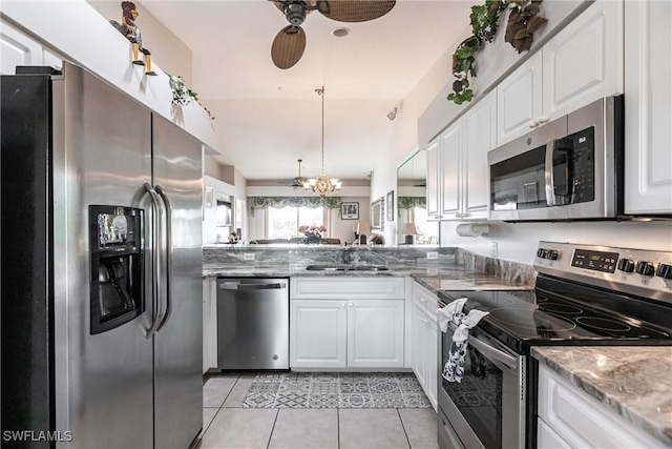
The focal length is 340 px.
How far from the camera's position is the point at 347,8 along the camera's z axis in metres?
1.91

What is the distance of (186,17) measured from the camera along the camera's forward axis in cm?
261

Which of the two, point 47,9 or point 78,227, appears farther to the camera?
point 47,9

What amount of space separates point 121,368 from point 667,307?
1885 mm

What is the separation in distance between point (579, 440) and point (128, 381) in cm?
144

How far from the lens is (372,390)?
263 centimetres

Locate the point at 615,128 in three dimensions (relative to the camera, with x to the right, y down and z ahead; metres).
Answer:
(0.85, -0.29, 1.03)

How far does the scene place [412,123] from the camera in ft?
14.2

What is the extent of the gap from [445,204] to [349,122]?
382cm

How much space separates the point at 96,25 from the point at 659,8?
215 centimetres

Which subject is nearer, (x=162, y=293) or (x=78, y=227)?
(x=78, y=227)

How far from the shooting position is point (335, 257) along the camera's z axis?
11.3ft

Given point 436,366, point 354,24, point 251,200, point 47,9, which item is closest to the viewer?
point 47,9

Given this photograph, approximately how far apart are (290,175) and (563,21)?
29.7ft

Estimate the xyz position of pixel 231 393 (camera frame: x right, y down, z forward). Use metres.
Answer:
(-0.80, 1.29, 2.59)

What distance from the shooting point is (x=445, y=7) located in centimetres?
253

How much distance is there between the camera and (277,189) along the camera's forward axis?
34.8 feet

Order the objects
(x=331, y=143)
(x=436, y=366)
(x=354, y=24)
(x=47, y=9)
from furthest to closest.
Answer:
(x=331, y=143) → (x=354, y=24) → (x=436, y=366) → (x=47, y=9)

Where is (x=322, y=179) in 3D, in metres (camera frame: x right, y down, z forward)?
(-0.27, -0.94, 7.08)

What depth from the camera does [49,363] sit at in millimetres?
997

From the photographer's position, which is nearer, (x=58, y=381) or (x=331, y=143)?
(x=58, y=381)

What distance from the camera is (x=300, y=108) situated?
5344mm

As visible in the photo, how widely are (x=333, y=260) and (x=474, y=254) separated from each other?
133 cm
